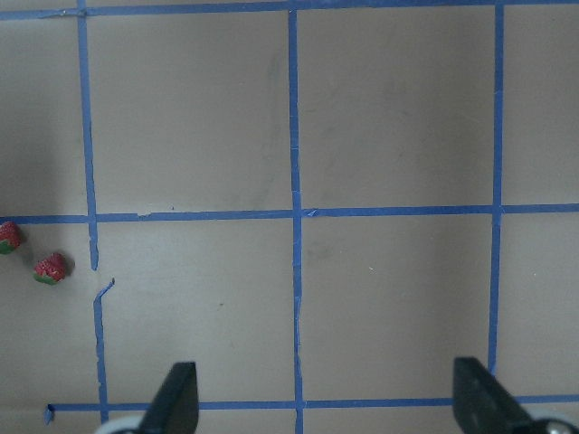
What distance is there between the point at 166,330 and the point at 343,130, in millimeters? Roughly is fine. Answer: 318 millimeters
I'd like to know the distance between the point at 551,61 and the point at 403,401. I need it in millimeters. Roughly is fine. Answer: 436 millimeters
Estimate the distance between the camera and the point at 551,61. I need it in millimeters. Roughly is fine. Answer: 475 millimeters
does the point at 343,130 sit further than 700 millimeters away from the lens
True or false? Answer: false
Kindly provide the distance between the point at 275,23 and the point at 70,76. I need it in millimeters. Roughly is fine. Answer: 244 millimeters
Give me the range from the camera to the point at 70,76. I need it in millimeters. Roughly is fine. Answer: 482 millimeters
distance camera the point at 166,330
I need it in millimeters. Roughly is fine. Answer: 509 millimeters
